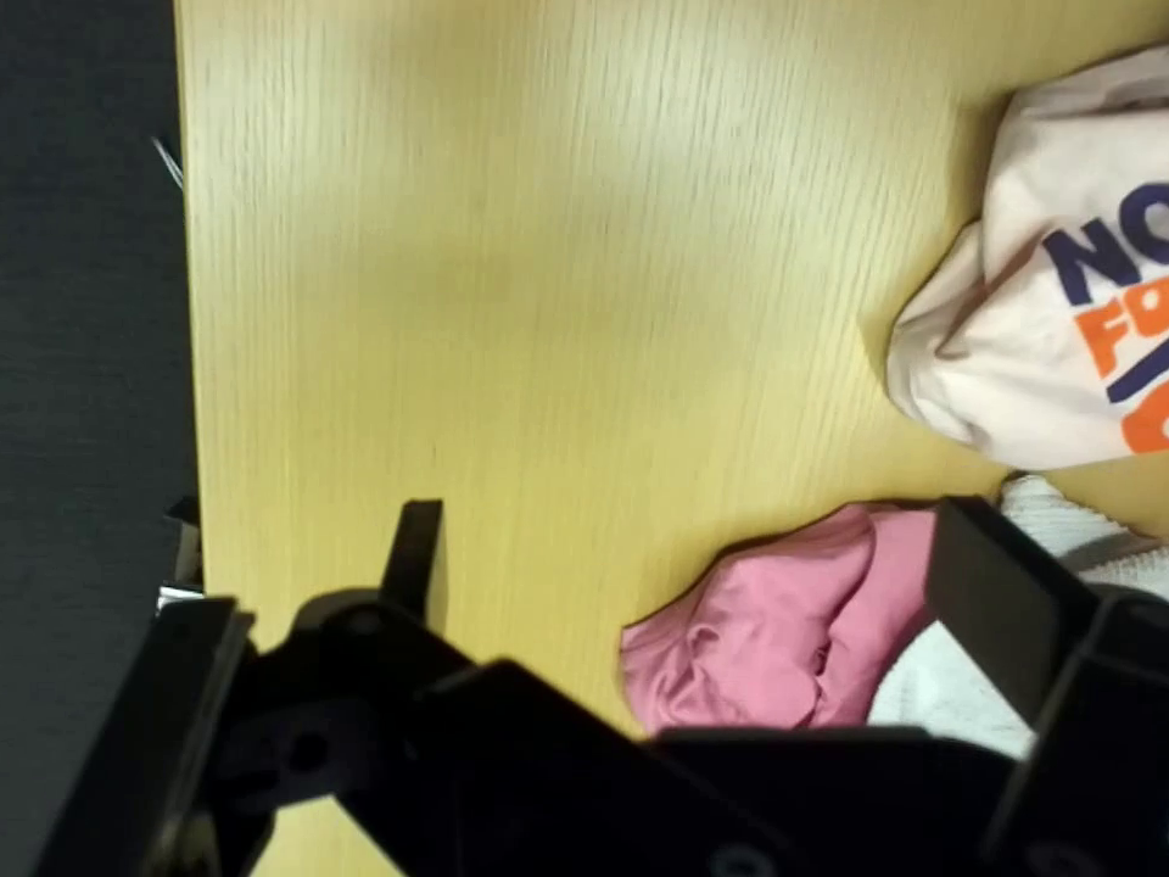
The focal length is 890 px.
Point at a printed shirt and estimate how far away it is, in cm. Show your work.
Pixel: (1129, 292)
Endpoints: (1097, 62), (1097, 462)
Apparent span = 462 - 62 = 400 px
Actual span: about 19.0 cm
Distance from the camera = focal length * actual span / apparent span = 890 * 19.0 / 400 = 42.3 cm
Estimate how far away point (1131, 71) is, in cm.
41.3
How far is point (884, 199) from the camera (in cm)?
44.1
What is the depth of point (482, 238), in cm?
43.1
